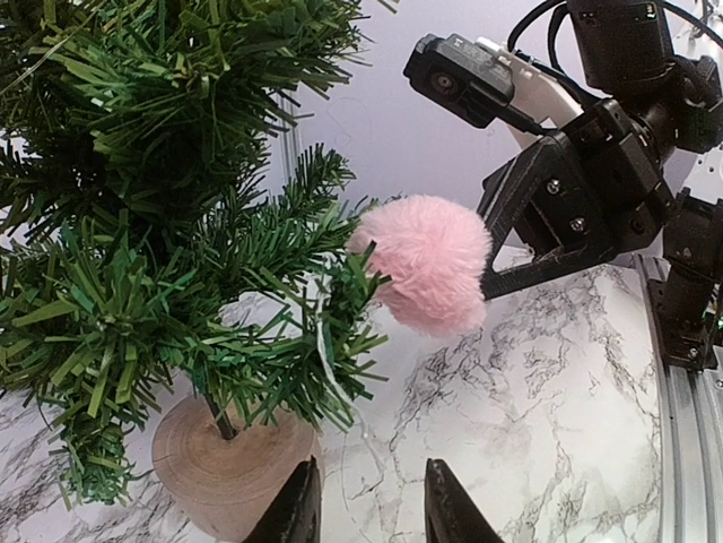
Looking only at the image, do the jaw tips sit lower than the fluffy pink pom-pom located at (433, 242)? Yes
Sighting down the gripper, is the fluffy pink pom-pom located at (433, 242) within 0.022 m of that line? No
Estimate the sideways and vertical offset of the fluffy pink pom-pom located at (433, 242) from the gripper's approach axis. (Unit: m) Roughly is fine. Right: 0.02 m / up: 0.04 m
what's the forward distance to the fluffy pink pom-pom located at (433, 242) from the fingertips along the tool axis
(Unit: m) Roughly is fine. Approximately 0.07 m
